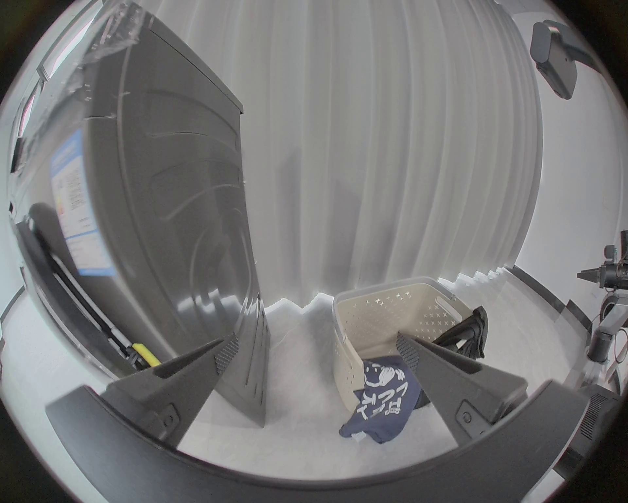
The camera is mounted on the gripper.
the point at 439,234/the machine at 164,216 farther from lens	the point at 439,234
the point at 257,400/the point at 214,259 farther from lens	the point at 257,400
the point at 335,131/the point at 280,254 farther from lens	the point at 280,254
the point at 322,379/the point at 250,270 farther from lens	the point at 322,379
